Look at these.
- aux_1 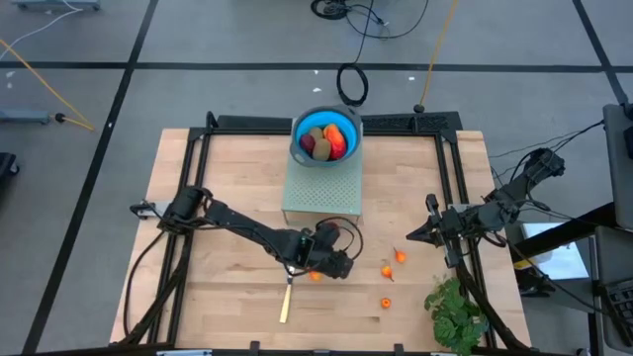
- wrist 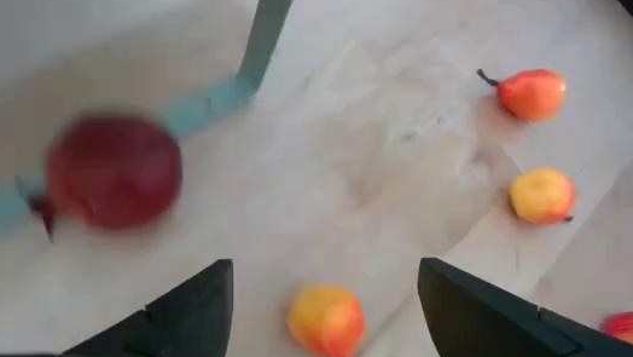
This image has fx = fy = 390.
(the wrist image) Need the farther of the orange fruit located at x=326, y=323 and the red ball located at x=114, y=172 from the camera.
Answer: the orange fruit
